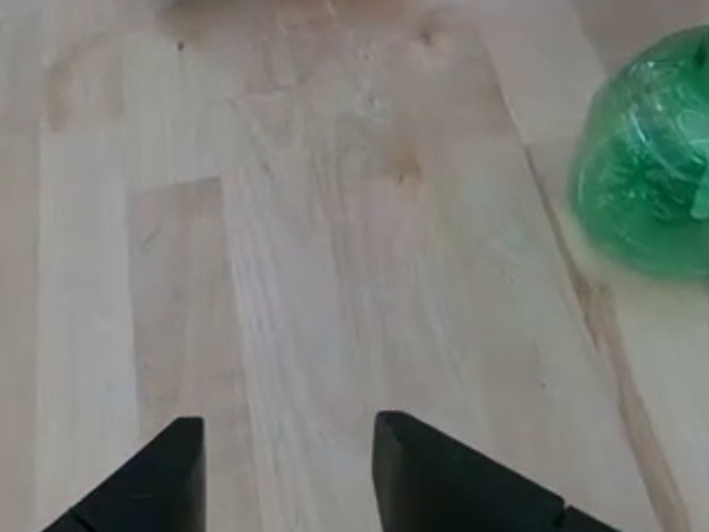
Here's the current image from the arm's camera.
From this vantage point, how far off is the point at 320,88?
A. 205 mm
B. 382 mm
B
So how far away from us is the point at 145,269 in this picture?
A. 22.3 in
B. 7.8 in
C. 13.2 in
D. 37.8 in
C
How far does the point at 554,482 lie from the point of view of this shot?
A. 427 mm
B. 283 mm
B
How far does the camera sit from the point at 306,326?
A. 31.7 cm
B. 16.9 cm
A
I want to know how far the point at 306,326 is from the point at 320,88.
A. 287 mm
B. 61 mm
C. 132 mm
C
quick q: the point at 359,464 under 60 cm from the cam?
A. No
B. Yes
B
